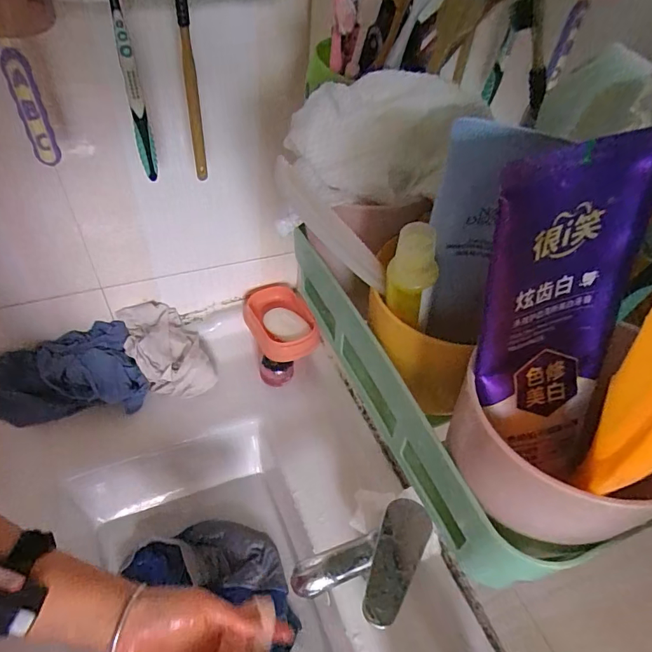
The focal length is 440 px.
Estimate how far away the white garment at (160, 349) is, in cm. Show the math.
Edges: (137, 304), (197, 395)
Actual size ≈ 15.8 cm
Apparent size = √((197 - 137)² + (395 - 304)²) = 109 px
Distance from the camera = focal length × actual size / apparent size = 440 × 15.8 / 109 = 63.8 cm
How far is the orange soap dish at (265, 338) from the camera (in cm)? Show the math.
Edges: (263, 285), (298, 360)
Actual size ≈ 12.5 cm
Apparent size = √((298 - 263)² + (360 - 285)²) = 83 px
Distance from the camera = focal length × actual size / apparent size = 440 × 12.5 / 83 = 66.3 cm
